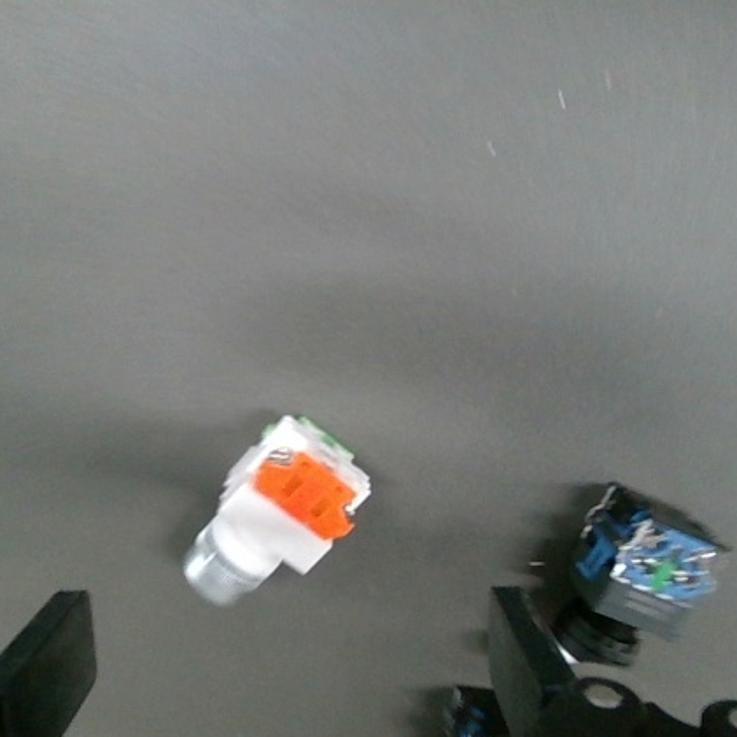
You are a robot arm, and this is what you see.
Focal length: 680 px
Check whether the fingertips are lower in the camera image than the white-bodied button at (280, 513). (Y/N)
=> Y
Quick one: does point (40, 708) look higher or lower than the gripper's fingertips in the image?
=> lower
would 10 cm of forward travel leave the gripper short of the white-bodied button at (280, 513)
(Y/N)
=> N
